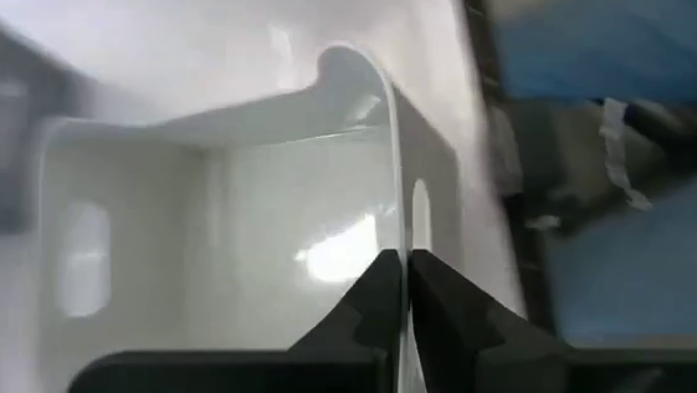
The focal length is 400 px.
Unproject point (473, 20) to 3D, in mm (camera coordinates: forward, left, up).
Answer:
(256, -82, 114)

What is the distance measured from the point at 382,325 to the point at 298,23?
0.26m

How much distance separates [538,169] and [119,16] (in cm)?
30.9

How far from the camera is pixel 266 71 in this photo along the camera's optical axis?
27.8 cm

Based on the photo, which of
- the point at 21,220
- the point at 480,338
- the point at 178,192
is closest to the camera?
the point at 480,338

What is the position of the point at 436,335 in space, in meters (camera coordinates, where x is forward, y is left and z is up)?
(0.076, -0.017, -0.027)

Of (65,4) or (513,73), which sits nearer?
(513,73)

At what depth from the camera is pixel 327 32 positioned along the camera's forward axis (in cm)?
27.4

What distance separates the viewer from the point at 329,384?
0.116 feet

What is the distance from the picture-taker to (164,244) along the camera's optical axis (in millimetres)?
234

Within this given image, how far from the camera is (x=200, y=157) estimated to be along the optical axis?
25.1 cm

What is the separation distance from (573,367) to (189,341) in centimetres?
24.3

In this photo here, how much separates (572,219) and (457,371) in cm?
16.7

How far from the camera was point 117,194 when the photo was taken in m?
0.22

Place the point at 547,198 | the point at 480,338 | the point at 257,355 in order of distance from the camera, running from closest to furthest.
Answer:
the point at 257,355
the point at 480,338
the point at 547,198

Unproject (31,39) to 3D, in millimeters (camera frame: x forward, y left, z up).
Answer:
(315, 240, 119)

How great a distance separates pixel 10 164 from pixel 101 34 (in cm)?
11.3

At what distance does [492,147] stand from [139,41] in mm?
259

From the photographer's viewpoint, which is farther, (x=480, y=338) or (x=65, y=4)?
(x=65, y=4)

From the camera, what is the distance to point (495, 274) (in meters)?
0.24

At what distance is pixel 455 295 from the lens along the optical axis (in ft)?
0.25

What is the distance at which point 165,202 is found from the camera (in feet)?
0.77
